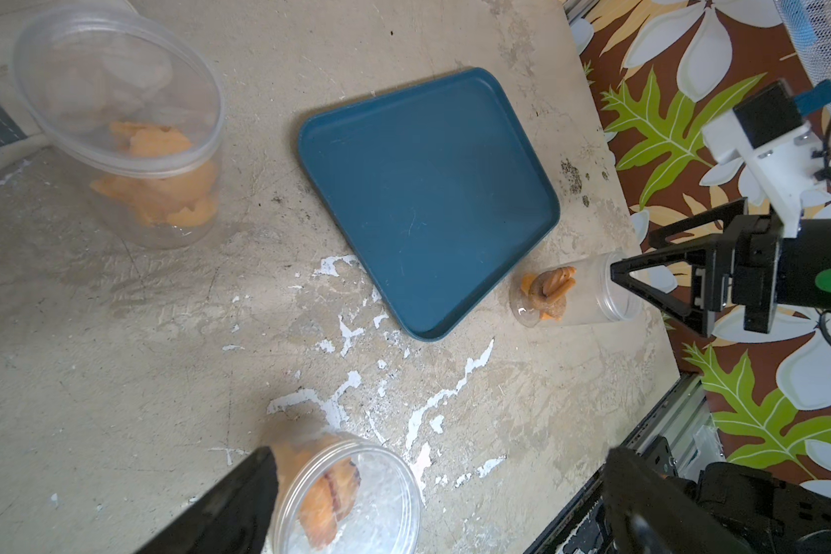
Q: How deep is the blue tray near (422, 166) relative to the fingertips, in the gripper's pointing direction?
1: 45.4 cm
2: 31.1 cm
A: 2
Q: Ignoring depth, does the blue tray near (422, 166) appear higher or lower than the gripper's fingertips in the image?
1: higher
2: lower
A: 1
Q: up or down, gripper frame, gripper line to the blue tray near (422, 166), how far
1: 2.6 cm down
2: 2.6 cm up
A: 2
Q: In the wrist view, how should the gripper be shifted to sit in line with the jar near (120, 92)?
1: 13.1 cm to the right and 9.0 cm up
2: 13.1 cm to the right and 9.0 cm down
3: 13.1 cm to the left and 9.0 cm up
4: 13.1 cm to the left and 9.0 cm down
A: 3
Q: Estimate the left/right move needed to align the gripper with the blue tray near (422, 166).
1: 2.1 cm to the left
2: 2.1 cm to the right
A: 1
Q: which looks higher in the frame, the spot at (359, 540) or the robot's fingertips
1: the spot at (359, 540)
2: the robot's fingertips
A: 2
